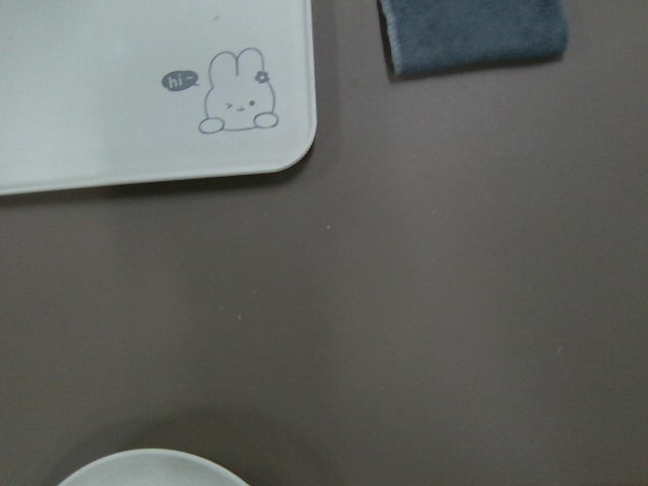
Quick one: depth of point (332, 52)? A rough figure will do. 35 centimeters
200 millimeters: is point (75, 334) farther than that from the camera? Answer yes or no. yes
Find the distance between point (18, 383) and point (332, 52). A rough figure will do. 34 centimeters
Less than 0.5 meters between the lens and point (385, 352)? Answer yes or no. yes
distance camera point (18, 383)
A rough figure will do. 35 centimeters
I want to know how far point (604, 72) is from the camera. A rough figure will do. 33 centimeters
